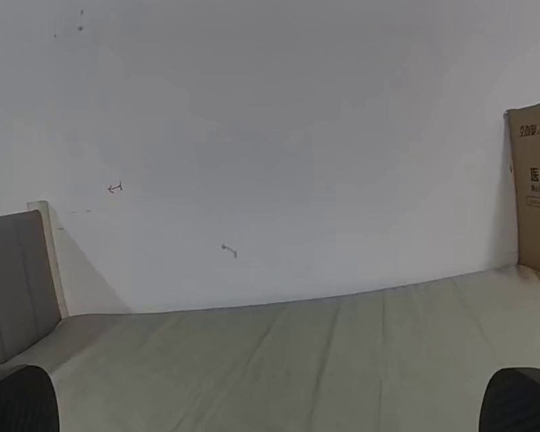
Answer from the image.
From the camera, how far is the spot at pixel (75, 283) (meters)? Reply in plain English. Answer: The spot at pixel (75, 283) sits about 1.160 m away.
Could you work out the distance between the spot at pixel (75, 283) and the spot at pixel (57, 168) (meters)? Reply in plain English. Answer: approx 0.386 m
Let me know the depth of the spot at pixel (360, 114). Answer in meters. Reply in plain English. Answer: 1.069 m from the camera.
